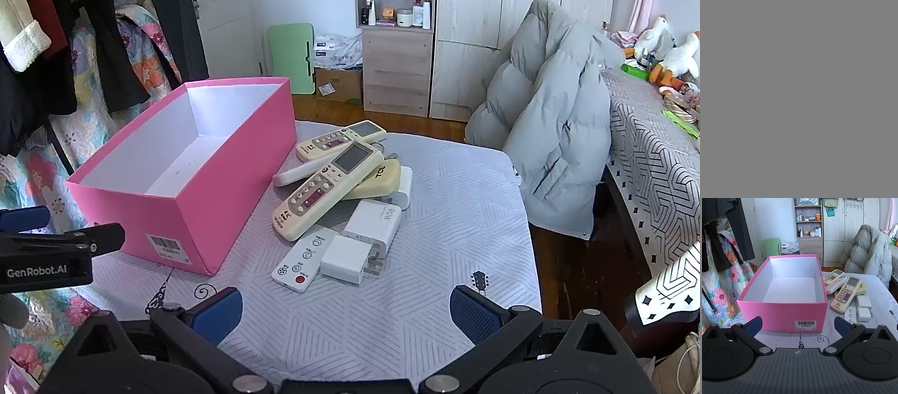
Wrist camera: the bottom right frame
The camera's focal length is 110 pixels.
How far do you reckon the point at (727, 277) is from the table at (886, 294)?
119.8 centimeters.

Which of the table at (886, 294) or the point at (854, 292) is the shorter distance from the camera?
The point at (854, 292).

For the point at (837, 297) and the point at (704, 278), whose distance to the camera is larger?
The point at (704, 278).

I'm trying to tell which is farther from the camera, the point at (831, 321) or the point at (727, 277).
The point at (727, 277).

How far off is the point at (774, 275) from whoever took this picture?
51.1 centimeters.

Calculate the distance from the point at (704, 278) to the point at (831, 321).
84.9 centimeters.

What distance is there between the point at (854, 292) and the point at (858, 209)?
202.9 centimeters.

